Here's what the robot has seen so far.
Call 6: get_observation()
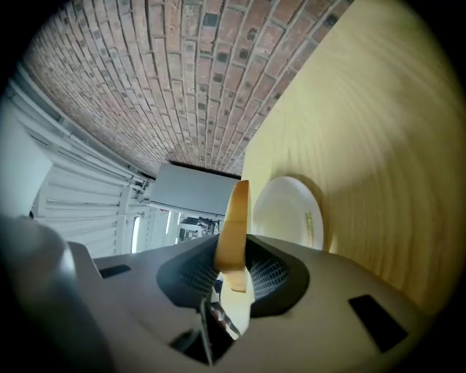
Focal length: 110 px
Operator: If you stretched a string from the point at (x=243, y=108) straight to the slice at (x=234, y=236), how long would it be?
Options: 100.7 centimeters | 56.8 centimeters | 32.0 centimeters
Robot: 56.8 centimeters
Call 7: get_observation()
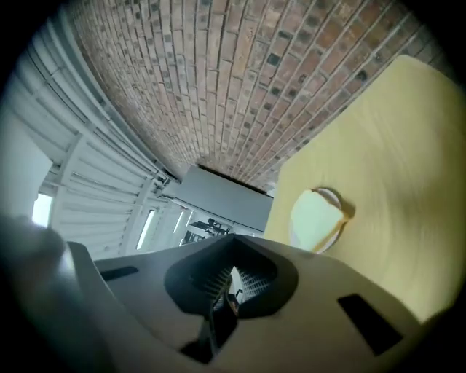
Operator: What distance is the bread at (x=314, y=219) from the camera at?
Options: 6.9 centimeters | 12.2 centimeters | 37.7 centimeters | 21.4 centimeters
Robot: 21.4 centimeters
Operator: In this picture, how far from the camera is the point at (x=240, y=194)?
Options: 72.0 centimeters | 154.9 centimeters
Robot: 154.9 centimeters
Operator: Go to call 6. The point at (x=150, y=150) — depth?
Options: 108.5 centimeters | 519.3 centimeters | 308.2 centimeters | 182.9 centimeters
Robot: 108.5 centimeters
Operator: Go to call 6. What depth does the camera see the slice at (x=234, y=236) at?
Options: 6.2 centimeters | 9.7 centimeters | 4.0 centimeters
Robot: 9.7 centimeters
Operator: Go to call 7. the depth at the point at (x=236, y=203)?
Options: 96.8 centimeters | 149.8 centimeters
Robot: 149.8 centimeters
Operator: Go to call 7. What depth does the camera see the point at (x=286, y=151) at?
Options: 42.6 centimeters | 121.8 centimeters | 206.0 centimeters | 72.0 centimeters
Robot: 72.0 centimeters
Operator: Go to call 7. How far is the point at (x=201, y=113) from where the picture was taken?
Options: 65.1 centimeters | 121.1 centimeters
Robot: 65.1 centimeters
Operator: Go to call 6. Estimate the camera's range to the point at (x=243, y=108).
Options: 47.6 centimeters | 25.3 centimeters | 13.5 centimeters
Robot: 47.6 centimeters
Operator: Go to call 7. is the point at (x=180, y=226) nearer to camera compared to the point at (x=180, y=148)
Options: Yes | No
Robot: No
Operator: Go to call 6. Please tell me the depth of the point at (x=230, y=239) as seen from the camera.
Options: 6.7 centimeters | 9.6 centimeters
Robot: 9.6 centimeters
